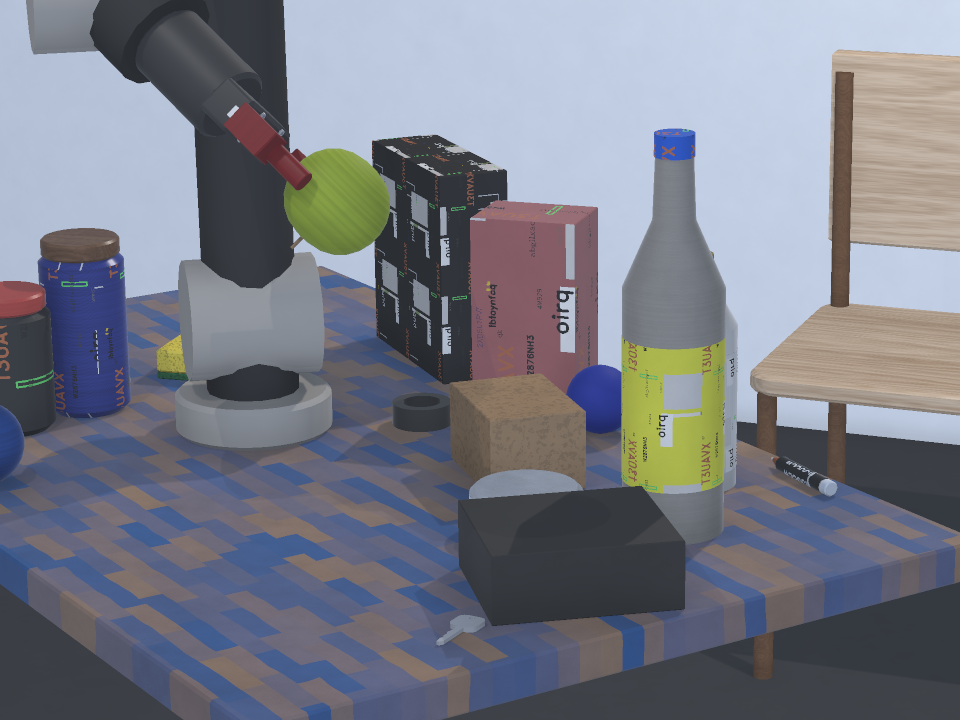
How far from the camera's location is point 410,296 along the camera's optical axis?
8.380 feet

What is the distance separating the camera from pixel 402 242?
8.389ft

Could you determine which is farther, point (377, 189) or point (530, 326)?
point (530, 326)

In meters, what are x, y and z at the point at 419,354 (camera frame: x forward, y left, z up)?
(2.551, 0.054, 0.005)

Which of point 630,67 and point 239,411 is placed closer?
point 239,411

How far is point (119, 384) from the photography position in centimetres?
242.7

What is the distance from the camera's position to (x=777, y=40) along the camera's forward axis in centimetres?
509.9

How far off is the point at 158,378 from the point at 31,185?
3322 mm

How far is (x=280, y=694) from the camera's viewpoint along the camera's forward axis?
6.064 ft

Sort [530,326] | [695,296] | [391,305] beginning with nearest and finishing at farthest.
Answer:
[695,296]
[530,326]
[391,305]

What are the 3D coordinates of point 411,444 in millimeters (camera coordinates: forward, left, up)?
(2343, 56, -69)

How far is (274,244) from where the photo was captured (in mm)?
2322

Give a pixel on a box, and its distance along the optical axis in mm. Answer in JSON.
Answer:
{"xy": [570, 555], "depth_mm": 1953}

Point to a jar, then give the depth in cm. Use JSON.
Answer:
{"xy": [86, 320], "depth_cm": 239.5}

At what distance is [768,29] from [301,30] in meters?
0.925

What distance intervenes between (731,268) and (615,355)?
294 mm

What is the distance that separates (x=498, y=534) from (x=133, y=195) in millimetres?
3801

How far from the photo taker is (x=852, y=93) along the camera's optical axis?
426.4cm

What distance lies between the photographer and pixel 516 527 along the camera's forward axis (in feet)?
6.551
